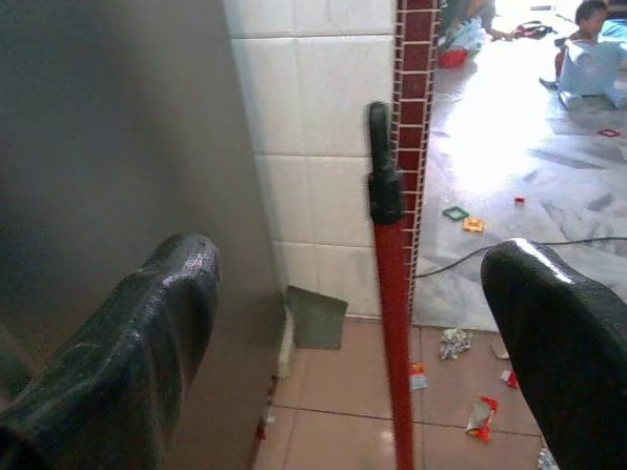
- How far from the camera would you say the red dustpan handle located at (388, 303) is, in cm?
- About 31.9 cm.
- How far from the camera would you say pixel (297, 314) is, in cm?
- About 116.6 cm.
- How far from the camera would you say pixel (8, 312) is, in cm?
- About 32.5 cm.
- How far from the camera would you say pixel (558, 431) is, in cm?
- About 7.3 cm.
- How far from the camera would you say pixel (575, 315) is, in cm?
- About 7.0 cm.
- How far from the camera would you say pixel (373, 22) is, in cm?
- About 74.0 cm.
